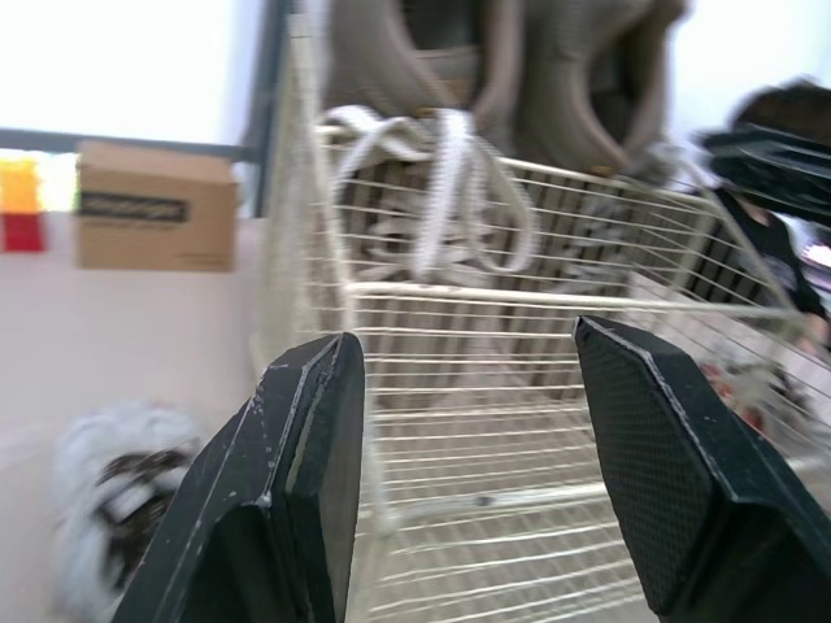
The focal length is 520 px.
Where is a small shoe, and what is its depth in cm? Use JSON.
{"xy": [104, 519], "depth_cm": 19.6}
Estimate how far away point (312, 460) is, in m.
0.061
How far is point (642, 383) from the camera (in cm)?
7.2
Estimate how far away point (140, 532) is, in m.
0.193
